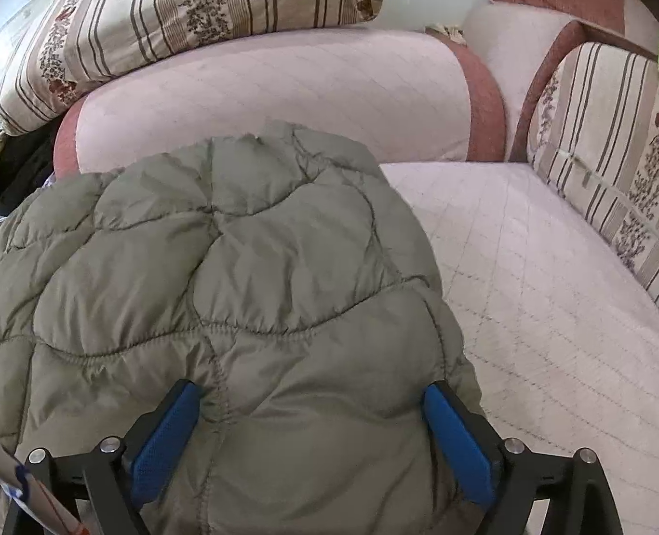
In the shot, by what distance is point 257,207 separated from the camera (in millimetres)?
178

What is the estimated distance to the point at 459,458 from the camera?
2.83 inches

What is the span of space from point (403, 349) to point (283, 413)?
0.05m

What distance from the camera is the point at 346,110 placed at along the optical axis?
39.3cm

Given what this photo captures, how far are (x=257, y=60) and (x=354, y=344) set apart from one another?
0.43 metres

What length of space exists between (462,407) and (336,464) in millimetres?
48

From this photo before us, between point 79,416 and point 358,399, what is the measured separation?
0.390 feet

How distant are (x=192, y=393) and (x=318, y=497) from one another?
5.9cm

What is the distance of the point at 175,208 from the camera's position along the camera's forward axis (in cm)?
17.5

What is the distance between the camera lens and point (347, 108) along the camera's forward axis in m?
0.39

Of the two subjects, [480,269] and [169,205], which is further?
[480,269]

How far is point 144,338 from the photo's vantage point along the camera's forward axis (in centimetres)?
11.1

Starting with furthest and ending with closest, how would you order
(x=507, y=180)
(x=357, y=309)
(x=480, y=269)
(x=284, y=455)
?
(x=507, y=180)
(x=480, y=269)
(x=357, y=309)
(x=284, y=455)

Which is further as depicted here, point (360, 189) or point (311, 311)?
point (360, 189)

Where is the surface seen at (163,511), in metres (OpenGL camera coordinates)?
(-0.059, -0.086, -0.066)

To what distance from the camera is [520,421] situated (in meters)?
0.17

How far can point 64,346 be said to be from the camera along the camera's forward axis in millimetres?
98

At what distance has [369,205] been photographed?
18.0 centimetres

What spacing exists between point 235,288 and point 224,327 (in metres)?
0.02

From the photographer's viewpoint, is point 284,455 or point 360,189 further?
point 360,189

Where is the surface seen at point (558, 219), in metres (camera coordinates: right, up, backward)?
(0.349, 0.084, -0.352)

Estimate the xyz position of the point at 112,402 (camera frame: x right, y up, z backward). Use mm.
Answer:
(-89, -53, -88)

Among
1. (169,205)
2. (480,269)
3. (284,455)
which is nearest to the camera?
(284,455)
